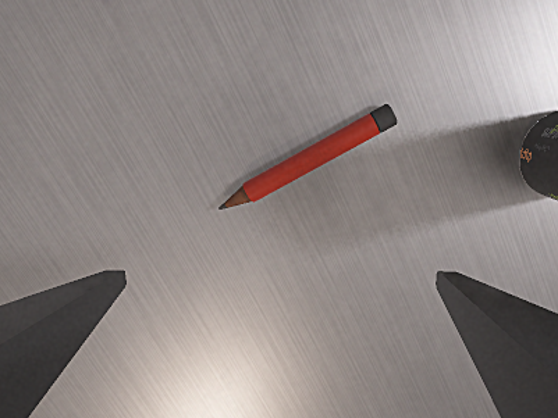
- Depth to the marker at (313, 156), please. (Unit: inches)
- The camera is 9.6 inches from the marker at (313, 156).
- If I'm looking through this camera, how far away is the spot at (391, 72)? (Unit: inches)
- Somewhere near 9.5 inches.
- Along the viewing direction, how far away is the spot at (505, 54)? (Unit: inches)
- It's 9.3 inches away.
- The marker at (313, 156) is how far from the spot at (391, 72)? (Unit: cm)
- Around 6.6 centimetres.
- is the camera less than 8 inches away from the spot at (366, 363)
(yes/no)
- No
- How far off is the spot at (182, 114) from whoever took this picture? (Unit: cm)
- Around 25.6 centimetres.
